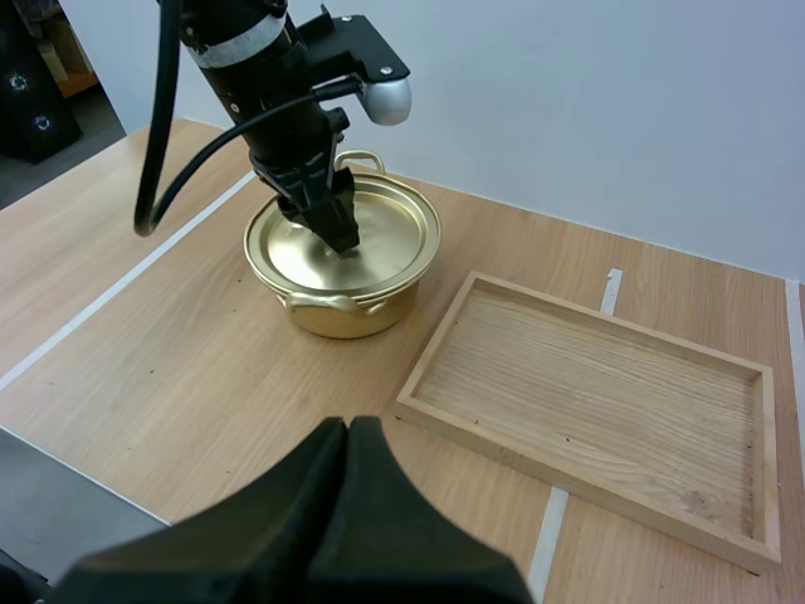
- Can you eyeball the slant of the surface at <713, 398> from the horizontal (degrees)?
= 0
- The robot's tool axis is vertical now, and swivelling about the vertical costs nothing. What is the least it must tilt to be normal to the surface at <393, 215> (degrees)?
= 13
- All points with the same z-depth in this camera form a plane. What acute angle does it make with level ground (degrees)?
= 42
